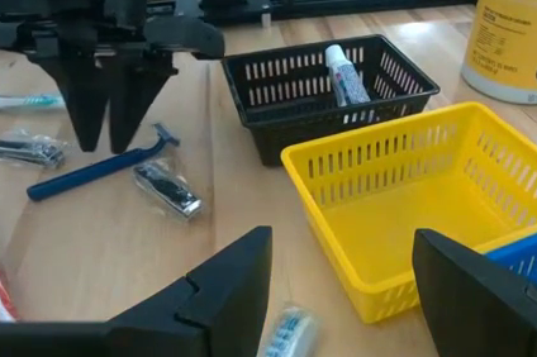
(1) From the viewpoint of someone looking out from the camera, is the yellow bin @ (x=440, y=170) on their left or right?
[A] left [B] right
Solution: [B]
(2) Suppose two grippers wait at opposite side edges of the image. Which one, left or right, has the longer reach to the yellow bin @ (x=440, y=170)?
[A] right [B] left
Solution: [B]
